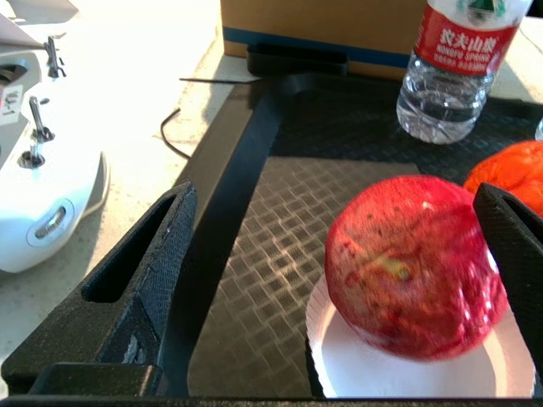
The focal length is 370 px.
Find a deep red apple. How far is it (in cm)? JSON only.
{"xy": [415, 283], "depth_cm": 12.5}
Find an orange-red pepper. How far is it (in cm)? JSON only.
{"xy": [535, 170], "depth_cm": 17.9}
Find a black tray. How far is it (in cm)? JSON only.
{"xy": [307, 140], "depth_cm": 29.0}
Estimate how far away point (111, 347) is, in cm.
6.6
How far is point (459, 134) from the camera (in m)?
0.295
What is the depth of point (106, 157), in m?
0.263
